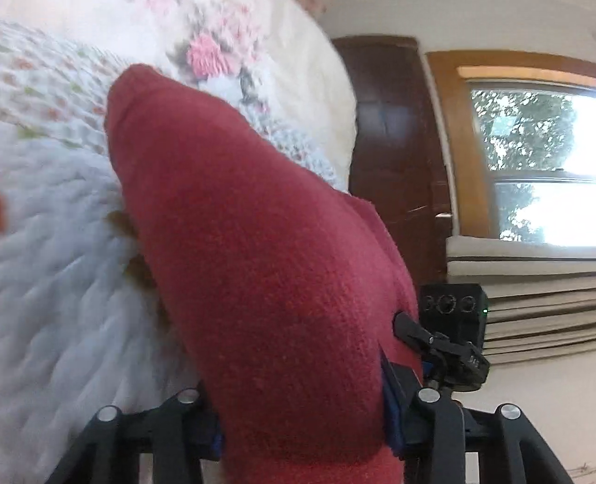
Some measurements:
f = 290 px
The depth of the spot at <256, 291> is 0.08 metres.
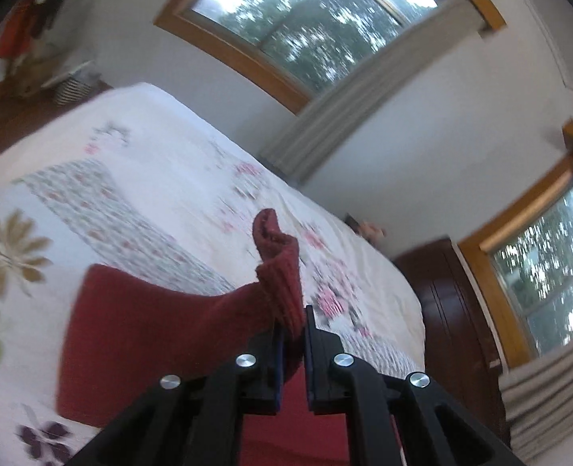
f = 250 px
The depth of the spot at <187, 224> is 0.65 metres.
